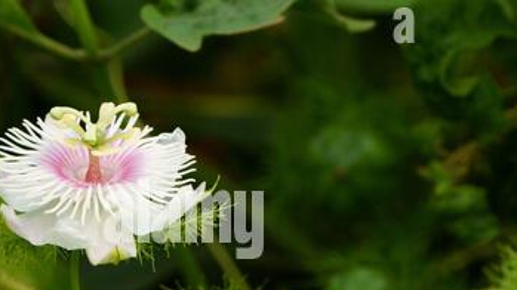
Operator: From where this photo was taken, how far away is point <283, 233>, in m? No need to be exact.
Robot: 0.57 m.
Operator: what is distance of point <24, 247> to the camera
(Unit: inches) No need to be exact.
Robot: The depth is 16 in.
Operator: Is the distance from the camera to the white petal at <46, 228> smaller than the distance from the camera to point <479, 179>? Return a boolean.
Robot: true
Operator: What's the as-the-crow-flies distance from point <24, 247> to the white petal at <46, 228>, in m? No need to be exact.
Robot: Around 0.01 m, point to point.
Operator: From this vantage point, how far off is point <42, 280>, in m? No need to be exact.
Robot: Maybe 0.49 m.
